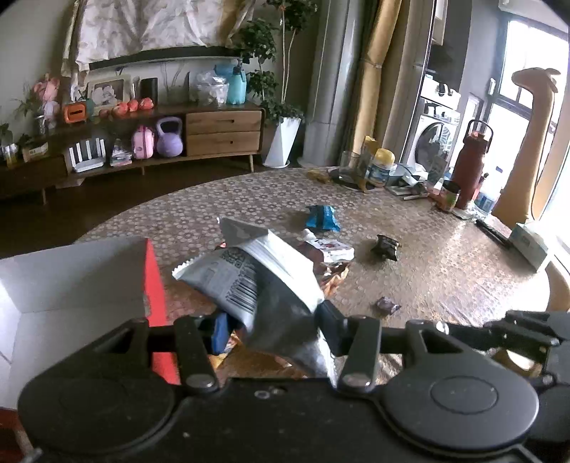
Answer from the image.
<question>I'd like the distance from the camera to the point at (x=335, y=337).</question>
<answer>10.9 centimetres</answer>
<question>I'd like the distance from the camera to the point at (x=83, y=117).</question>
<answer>119.7 centimetres</answer>
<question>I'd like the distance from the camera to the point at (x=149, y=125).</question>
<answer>146.0 centimetres</answer>
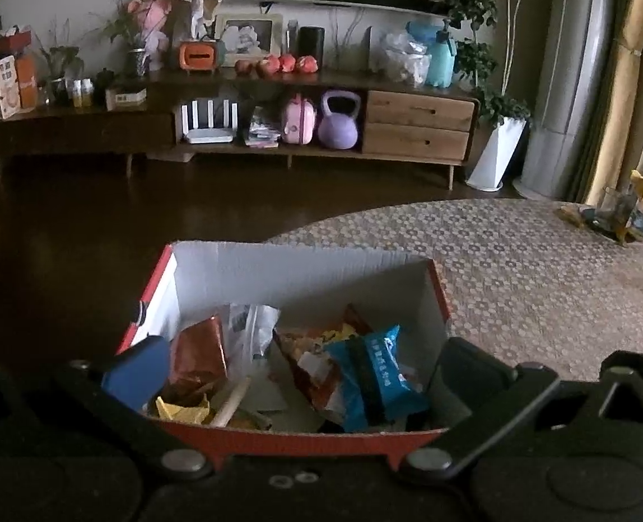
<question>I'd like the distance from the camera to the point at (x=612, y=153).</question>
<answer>160.5 centimetres</answer>
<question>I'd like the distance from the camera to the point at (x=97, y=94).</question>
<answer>168.5 centimetres</answer>
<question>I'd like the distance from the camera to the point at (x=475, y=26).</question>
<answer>165.4 centimetres</answer>
